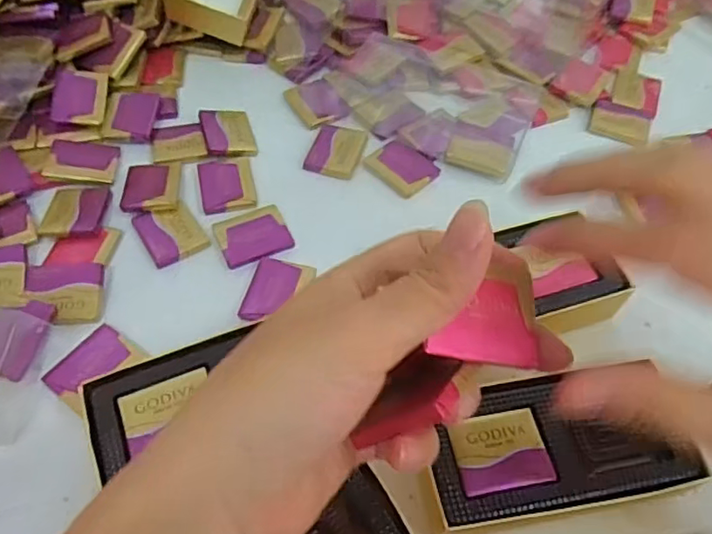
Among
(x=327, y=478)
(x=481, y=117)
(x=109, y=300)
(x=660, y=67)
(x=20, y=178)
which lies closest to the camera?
(x=327, y=478)

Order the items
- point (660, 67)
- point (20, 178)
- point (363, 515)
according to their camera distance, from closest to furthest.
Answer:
point (363, 515)
point (20, 178)
point (660, 67)

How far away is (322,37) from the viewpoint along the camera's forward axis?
0.420 meters

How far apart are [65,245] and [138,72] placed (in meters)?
0.151

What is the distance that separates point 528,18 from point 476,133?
0.127 meters

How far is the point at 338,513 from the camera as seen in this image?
0.226 meters

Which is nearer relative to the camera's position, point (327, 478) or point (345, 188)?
point (327, 478)

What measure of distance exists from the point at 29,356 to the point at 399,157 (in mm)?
237

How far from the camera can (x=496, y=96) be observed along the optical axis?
402 mm

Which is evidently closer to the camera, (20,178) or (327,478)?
(327,478)

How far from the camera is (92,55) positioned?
40.1 centimetres

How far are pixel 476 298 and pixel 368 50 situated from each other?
0.294 metres

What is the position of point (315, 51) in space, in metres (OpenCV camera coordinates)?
(-0.029, -0.155, 0.417)

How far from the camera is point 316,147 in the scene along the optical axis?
0.374 meters

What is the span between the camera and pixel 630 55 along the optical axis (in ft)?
1.444

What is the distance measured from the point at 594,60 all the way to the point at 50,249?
0.393 meters

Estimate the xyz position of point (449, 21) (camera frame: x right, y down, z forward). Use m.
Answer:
(0.071, -0.185, 0.435)

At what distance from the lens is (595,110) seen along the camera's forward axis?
406 millimetres

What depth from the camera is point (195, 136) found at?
14.82 inches

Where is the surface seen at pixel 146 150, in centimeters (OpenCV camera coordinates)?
(-13.4, -7.5, 37.0)

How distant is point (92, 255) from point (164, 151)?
85mm

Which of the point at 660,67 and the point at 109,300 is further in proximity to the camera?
the point at 660,67

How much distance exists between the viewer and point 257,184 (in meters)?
0.356
